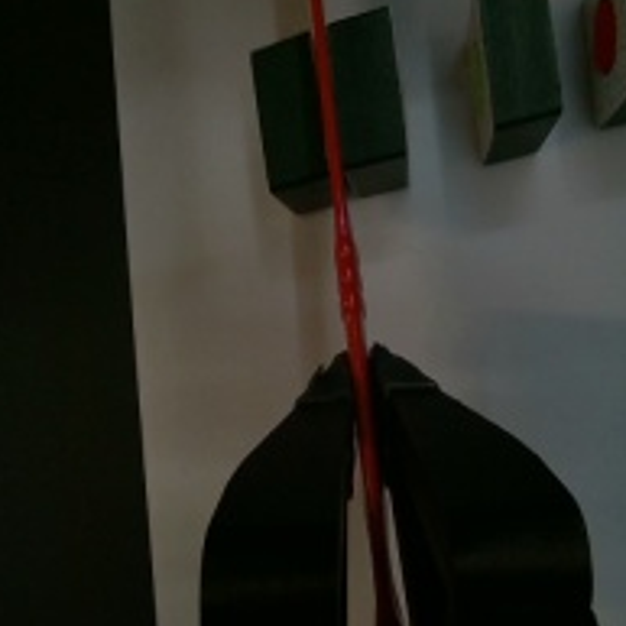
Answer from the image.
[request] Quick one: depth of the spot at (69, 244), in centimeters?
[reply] It's 21 cm away.
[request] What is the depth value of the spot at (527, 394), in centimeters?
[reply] Roughly 18 cm.
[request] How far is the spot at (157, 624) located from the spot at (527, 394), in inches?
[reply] ~6 in
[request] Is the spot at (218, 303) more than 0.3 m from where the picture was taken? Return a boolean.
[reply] false
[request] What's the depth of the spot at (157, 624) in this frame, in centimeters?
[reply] 21 cm, roughly.
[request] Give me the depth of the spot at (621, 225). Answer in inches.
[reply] Somewhere near 7 in.
